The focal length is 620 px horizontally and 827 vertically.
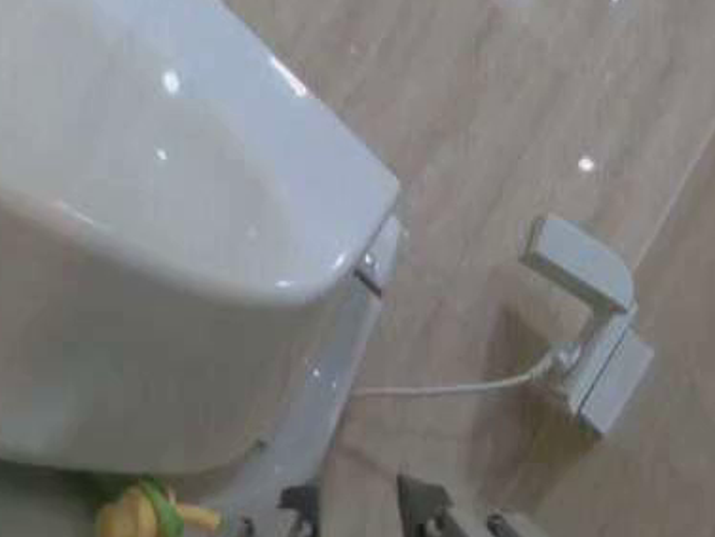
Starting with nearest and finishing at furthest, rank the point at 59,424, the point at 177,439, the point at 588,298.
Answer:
1. the point at 59,424
2. the point at 177,439
3. the point at 588,298

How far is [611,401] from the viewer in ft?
2.141

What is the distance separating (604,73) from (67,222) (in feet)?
2.654

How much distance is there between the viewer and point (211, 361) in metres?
0.194

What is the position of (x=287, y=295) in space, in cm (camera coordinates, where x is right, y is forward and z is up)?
(-2.6, 22.3, -0.8)

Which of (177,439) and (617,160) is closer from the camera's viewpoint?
(177,439)

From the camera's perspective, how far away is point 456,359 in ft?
2.572

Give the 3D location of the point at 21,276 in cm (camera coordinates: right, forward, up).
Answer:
(-7.3, 13.2, -0.1)

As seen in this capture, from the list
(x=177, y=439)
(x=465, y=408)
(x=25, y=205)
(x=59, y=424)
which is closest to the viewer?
(x=25, y=205)

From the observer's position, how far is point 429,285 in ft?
2.578

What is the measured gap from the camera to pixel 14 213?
5.01 inches

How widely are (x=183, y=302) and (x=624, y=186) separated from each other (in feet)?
2.497

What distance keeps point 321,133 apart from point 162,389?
260 millimetres

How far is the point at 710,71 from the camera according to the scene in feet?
2.780

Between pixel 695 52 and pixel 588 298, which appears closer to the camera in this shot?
pixel 588 298

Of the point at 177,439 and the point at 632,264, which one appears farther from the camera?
the point at 632,264

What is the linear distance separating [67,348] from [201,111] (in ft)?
0.541

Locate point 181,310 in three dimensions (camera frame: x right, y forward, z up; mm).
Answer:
(-50, 172, -9)

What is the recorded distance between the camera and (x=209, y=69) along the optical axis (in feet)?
1.165

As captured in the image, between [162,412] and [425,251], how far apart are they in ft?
2.039

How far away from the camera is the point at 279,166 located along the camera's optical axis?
318mm

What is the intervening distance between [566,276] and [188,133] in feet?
1.617

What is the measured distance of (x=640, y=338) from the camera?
713mm
